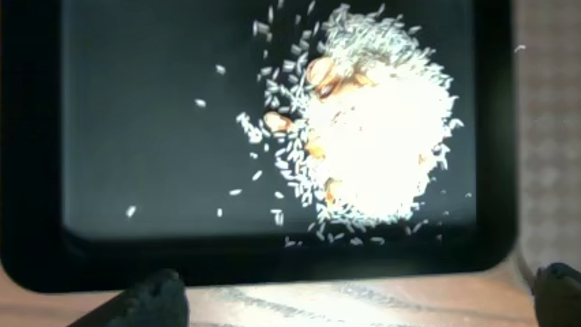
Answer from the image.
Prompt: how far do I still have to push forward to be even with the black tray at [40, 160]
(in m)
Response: approx. 0.137 m

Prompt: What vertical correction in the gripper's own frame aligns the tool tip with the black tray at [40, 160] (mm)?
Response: down by 46 mm

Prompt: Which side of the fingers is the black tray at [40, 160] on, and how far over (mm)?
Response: left by 172 mm

